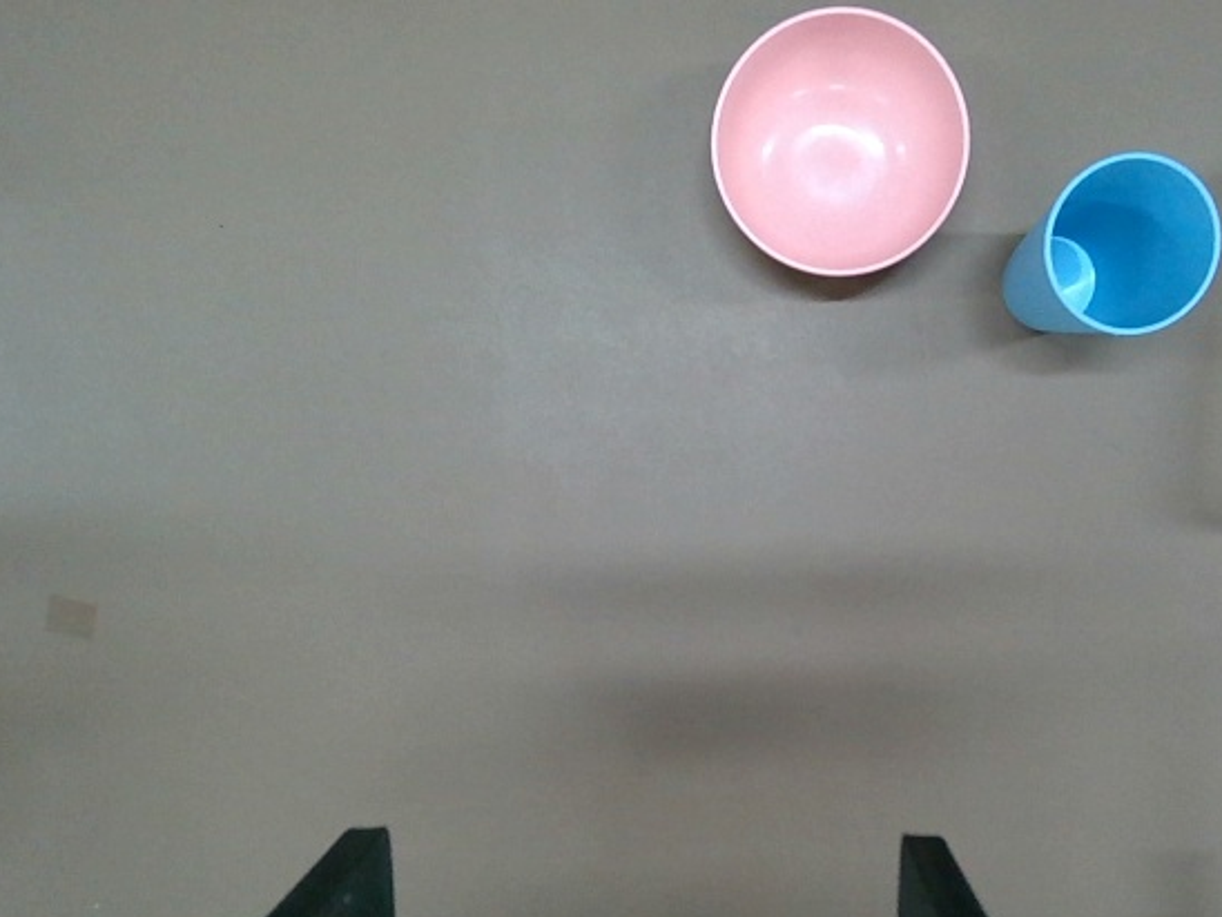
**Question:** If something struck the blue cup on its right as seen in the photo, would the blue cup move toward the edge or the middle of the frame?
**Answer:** the middle

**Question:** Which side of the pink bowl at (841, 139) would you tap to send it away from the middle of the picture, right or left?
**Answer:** left

